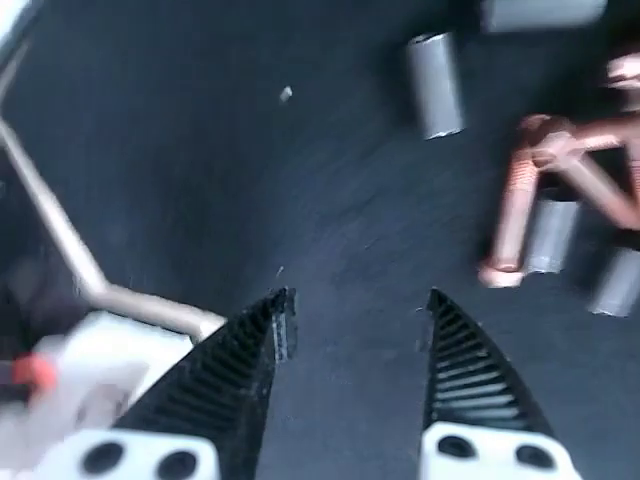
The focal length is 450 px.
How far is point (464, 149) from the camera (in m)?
0.191
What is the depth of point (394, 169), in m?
0.197
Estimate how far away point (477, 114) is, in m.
0.184
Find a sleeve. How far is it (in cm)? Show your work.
Location: (553, 235)
Opposite edges: (540, 272), (559, 200)
Span in pixels = sqrt((559 - 540)^2 + (272 - 200)^2) = 74 px
True span: about 3.4 cm
Depth = focal length * true span / span in pixels = 450 * 3.4 / 74 = 20.7 cm
